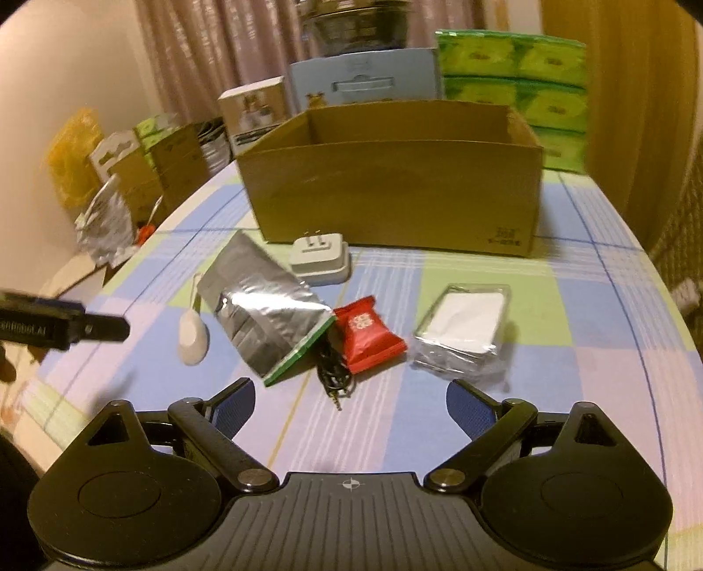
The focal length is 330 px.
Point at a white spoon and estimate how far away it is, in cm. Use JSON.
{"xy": [193, 338], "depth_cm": 29.3}
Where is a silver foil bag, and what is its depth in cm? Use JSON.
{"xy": [264, 308], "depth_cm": 26.9}
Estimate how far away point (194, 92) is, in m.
1.483
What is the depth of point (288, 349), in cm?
26.3
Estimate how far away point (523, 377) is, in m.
0.229
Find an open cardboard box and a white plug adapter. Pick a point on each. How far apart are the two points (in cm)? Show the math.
Open cardboard box: at (395, 193), depth ≈ 32.5 cm
White plug adapter: at (320, 259), depth ≈ 33.7 cm
Offset across the image ≈ 10.4 cm
Depth offset = 33.7 − 32.5 = 1.2 cm
Distance = √(offset across the image² + depth offset²) = √(10.4² + 1.2²) = 10.5 cm
